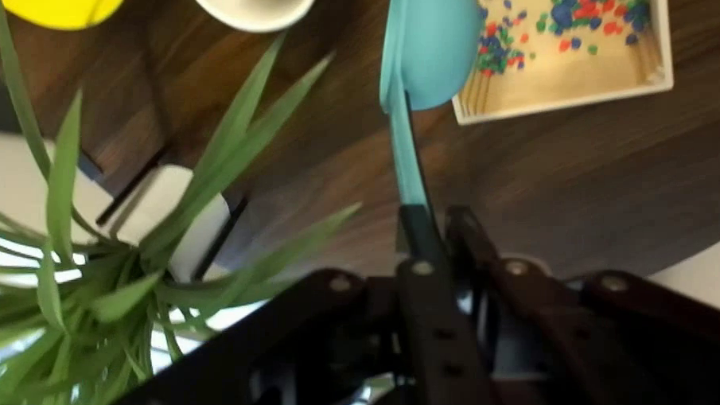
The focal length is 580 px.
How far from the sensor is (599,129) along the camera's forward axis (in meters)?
0.463

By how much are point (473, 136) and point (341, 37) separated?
0.137 m

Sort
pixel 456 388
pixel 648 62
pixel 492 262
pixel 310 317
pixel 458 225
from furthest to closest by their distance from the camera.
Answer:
pixel 648 62 → pixel 458 225 → pixel 492 262 → pixel 310 317 → pixel 456 388

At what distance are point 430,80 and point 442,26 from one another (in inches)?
0.76

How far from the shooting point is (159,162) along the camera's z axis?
0.595 meters

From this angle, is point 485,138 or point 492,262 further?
point 485,138

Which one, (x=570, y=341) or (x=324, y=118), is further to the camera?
(x=324, y=118)

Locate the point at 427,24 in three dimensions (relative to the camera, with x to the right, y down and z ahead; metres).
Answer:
(0.024, -0.063, 0.207)

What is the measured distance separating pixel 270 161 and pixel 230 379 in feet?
1.572

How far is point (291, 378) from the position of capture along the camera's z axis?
107mm

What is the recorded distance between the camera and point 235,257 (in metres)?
0.671

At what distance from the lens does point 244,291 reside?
0.400 m

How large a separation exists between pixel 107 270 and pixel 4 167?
31.71 inches

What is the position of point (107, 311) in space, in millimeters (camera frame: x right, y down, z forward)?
(-172, 74, 391)

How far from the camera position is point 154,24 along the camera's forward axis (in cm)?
49.6

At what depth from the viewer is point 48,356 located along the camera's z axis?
14.49 inches

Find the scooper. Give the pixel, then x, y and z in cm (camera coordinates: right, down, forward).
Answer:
(414,69), at (2.0, -4.8, 21.0)

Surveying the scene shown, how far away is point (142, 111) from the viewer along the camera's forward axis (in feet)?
1.832
